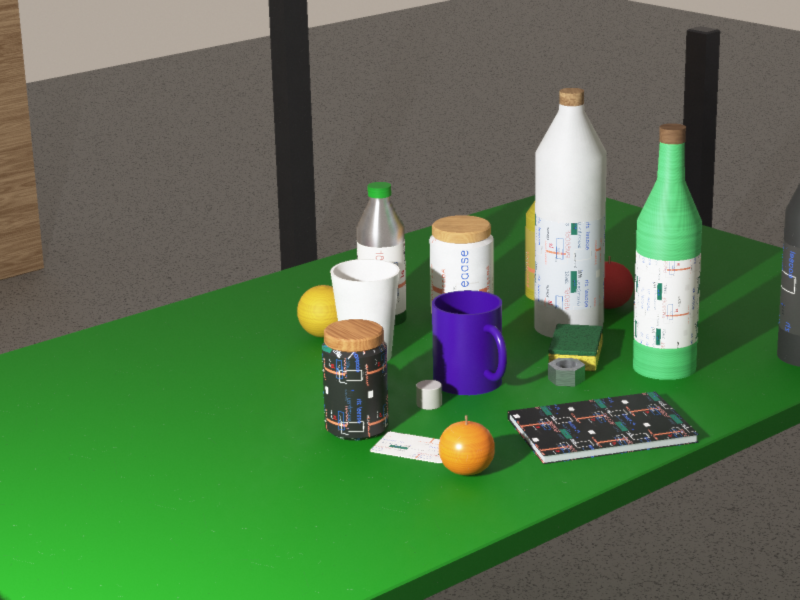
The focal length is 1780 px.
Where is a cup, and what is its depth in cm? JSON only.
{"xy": [367, 293], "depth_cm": 214.2}
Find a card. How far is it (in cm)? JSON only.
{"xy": [409, 447], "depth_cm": 196.6}
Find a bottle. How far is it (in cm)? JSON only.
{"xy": [569, 219], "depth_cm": 219.8}
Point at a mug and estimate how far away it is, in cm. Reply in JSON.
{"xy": [468, 342], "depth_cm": 207.4}
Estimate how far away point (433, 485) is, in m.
1.879
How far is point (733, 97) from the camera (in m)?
6.278
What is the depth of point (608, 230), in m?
2.656
